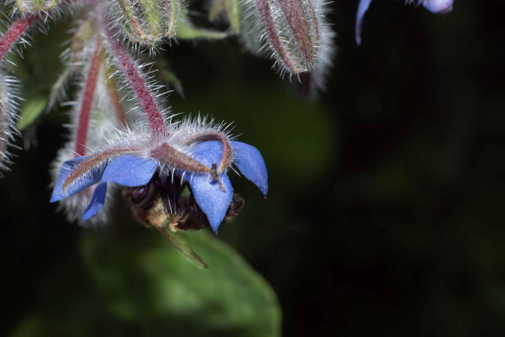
Question: longest dimension the borage flower at column 167, row 175
I need it in cm.
Answer: 2.3 cm

Question: Depth reading at the borage flower at column 167, row 175 in cm?
Answer: 8.6 cm

Question: How big is the blue flower star at column 146, row 168 along its longest side in cm?
Answer: 2.3 cm

Question: What's the depth to the hairy flower stem at column 88, row 99 in cm?
Answer: 10.0 cm

Question: I need the length of the bee at column 171, row 205. I need it in cm.
Answer: 1.3 cm

